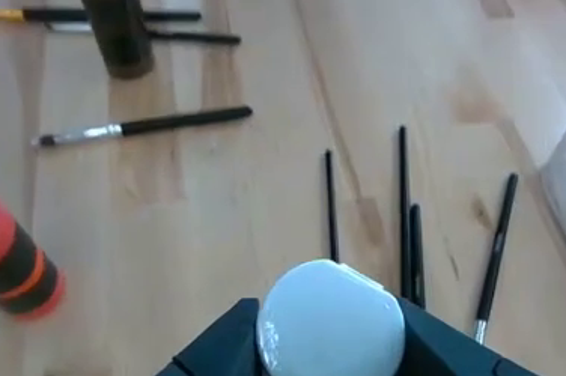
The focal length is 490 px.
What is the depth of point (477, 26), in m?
0.37
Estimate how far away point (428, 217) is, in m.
0.29
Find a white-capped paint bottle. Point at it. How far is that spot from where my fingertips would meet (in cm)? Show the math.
Where the fingertips would meet: at (332, 323), depth: about 10.9 cm
White-capped paint bottle: at (328, 334), depth: about 8.5 cm
Forward = object depth - fingertip depth = 8.5 - 10.9 = -2.4 cm
Right of the fingertips: about -0.3 cm
Down from the fingertips: about -0.2 cm
Distance = sqrt(forward^2 + right^2 + down^2) = sqrt((-2.4)^2 + (-0.3)^2 + (-0.2)^2) = 2.4 cm
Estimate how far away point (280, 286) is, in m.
0.09
